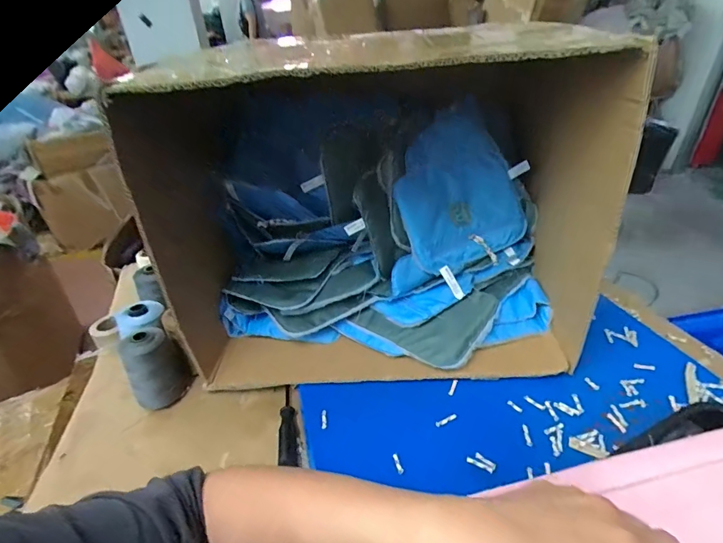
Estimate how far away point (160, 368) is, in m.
0.567
